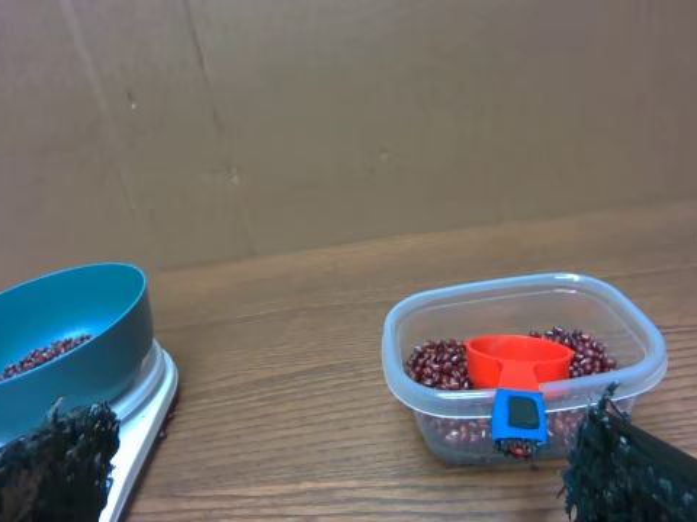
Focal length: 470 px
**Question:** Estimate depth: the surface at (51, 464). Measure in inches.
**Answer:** 2.9 inches

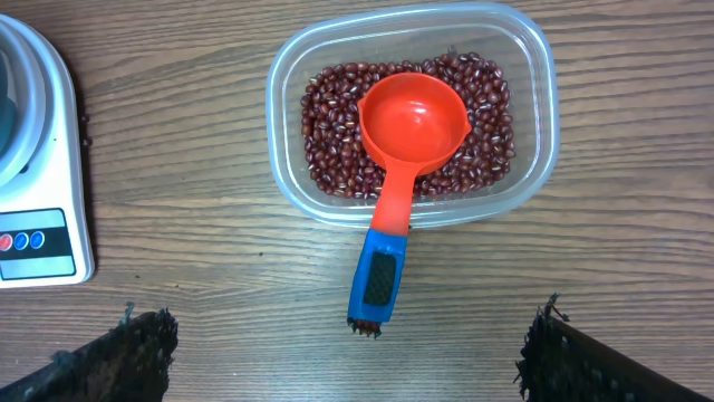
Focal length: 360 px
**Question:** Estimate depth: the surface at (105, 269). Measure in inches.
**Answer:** 11.8 inches

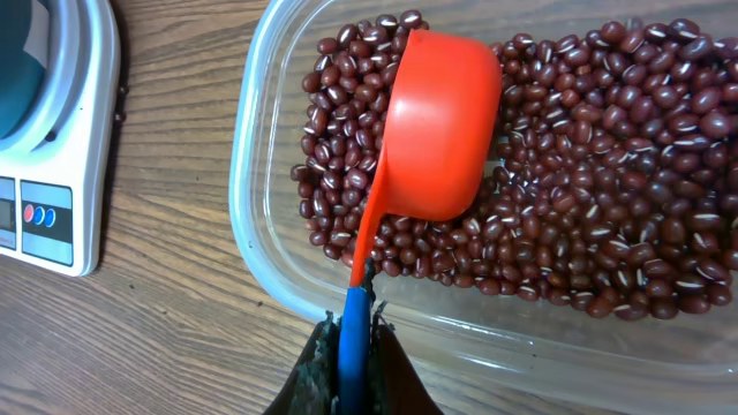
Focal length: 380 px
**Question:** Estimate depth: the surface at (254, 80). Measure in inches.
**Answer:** 4.8 inches

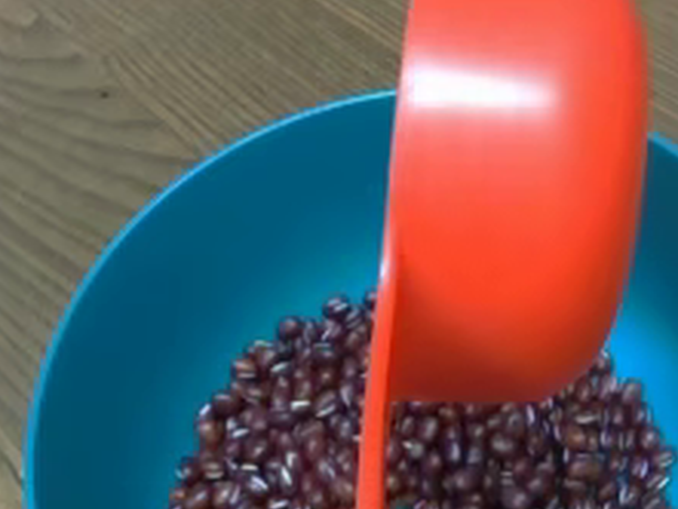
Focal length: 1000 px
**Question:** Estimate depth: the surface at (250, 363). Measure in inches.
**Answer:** 10.9 inches

